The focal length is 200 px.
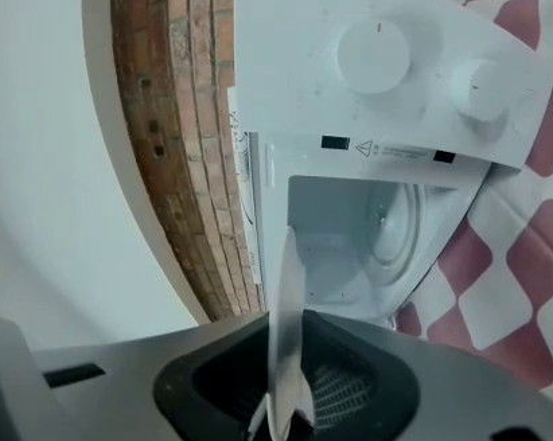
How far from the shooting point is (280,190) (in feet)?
0.598

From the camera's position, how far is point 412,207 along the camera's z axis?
0.809ft

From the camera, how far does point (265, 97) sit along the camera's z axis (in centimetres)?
10.6

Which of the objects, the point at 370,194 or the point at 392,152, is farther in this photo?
the point at 370,194

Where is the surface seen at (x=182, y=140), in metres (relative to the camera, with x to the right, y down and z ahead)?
(-0.269, -0.223, 0.532)

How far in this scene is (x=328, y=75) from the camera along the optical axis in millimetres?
94

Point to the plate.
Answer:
(285,317)

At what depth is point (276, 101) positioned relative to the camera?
4.21 inches

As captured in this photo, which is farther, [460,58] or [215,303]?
[215,303]

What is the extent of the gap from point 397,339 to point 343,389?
0.032m

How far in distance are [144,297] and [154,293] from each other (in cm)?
10.5

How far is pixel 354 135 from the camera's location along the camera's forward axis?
0.116 metres

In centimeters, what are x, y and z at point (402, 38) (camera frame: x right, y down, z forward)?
(5.8, -8.7, 6.5)

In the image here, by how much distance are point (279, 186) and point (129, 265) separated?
2.691 feet

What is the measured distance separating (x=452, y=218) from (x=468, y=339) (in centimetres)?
15.0

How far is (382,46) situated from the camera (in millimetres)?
72

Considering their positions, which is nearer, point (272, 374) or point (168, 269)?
point (272, 374)

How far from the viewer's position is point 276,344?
0.306 ft
